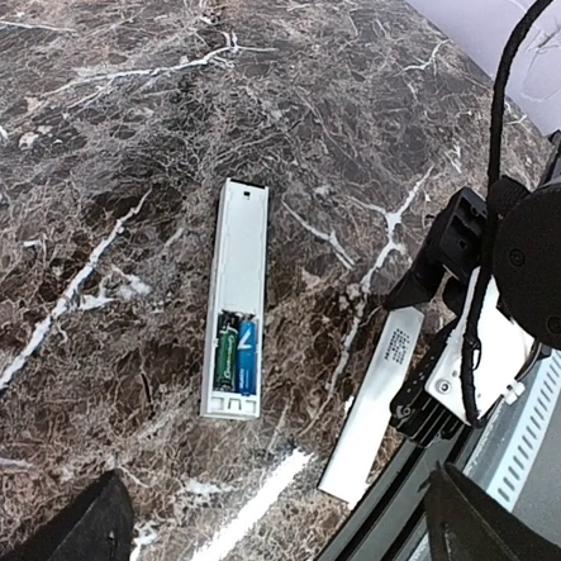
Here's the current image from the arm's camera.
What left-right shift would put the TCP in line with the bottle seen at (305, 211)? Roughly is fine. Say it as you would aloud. not in view
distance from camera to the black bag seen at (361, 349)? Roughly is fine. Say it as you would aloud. not in this picture
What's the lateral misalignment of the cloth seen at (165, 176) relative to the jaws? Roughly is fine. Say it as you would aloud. not in view
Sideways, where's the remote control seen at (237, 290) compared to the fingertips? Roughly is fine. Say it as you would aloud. two centimetres left
